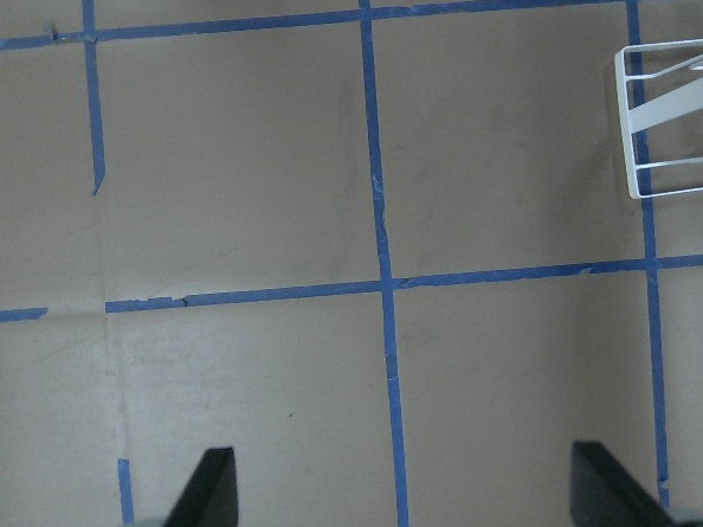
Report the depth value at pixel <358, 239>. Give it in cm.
Roughly 48.9cm from the viewpoint.
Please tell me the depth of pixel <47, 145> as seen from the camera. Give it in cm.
It's roughly 48.6cm from the lens.
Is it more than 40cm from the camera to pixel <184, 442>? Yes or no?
Yes.
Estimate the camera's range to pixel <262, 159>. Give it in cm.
Close to 48.7cm.
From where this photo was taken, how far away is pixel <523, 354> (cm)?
That's 49.2cm.
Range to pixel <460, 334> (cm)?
Maybe 49.2cm.
